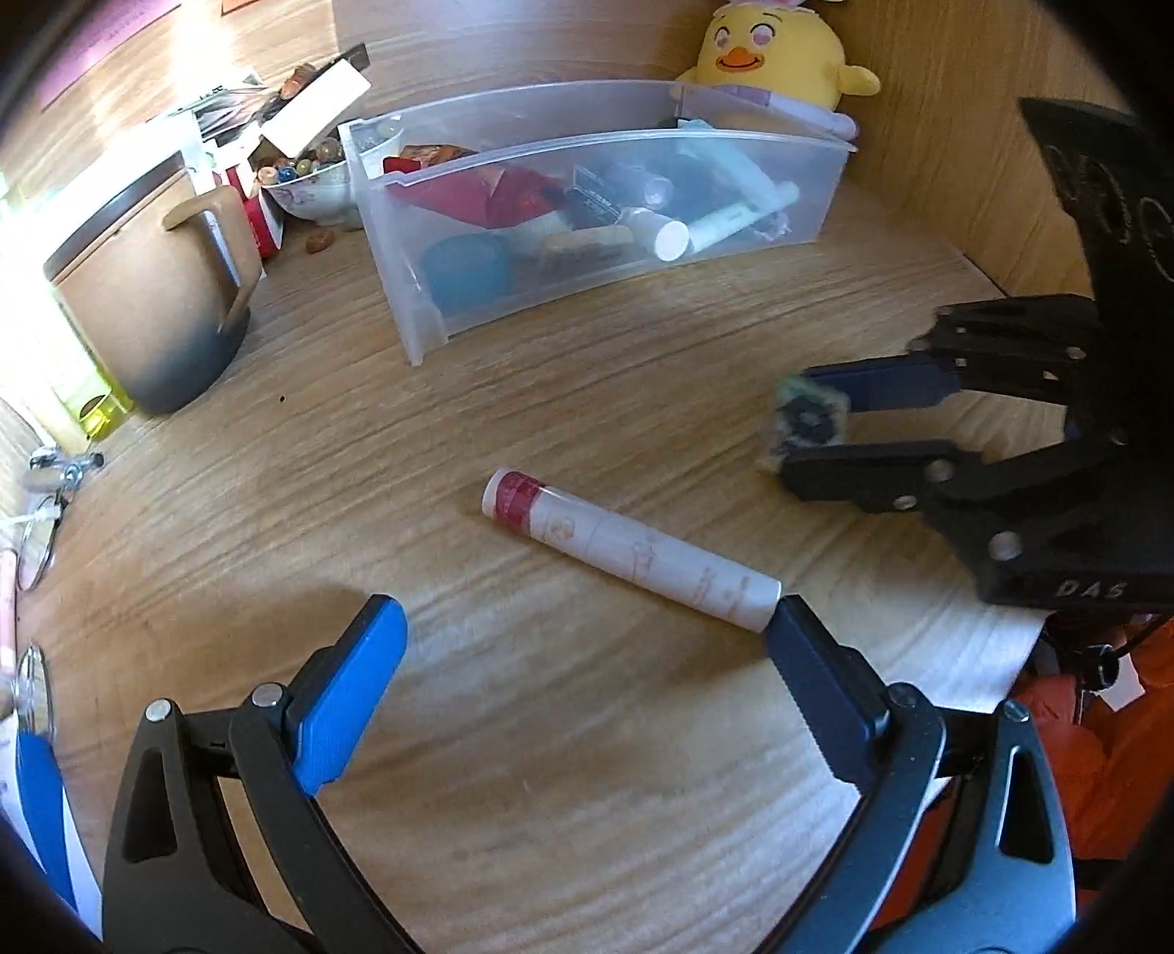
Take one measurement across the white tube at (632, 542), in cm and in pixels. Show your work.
Physical size ≈ 1.6 cm
Edge pixels: (618, 578), (641, 523)
Size in the image = √((641 - 618)² + (578 - 523)²) = 60 px
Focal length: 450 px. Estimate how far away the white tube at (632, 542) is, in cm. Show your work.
Depth = focal length · physical size / size in the image = 450 · 1.6 / 60 = 12.0 cm
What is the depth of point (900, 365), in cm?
11.6
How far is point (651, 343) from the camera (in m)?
0.175
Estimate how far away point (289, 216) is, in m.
0.259
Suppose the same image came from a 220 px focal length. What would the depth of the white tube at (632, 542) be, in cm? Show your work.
Depth = focal length · physical size / size in the image = 220 · 1.6 / 60 = 5.9 cm
